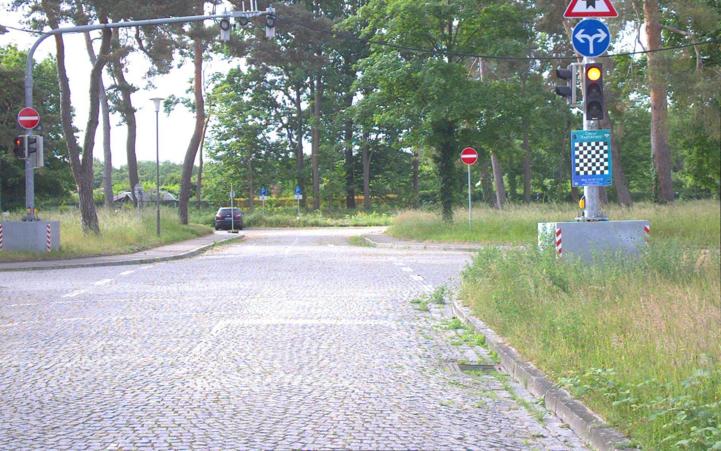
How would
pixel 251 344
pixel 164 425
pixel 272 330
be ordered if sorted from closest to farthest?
pixel 164 425 → pixel 251 344 → pixel 272 330

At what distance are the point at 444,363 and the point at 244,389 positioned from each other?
10.0 feet

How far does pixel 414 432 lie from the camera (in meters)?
8.66

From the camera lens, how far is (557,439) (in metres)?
8.92

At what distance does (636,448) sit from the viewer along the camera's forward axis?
7912mm

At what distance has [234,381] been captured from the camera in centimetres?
1093

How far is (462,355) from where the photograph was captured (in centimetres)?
1345

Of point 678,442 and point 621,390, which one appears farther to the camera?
point 621,390

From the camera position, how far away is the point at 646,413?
7.55 m

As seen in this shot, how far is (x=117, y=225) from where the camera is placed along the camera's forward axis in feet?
145

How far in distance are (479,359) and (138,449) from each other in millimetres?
5855

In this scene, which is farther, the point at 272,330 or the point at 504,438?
the point at 272,330

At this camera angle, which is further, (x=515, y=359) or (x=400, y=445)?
(x=515, y=359)

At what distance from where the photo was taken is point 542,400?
1068 cm

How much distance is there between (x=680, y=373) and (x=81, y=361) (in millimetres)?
6277

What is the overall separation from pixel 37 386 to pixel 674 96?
35.4 m

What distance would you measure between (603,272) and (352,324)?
3178 millimetres

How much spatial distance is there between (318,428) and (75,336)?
7.35 m

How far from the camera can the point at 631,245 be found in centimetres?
1911

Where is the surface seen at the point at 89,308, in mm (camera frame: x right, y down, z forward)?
(-4063, 1311, 19474)

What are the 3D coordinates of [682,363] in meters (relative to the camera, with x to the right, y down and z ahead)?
(2.23, 0.98, 8.86)

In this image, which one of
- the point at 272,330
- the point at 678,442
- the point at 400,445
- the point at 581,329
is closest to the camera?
the point at 678,442

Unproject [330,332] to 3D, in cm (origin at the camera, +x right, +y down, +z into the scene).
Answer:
(-32, 130, 1505)
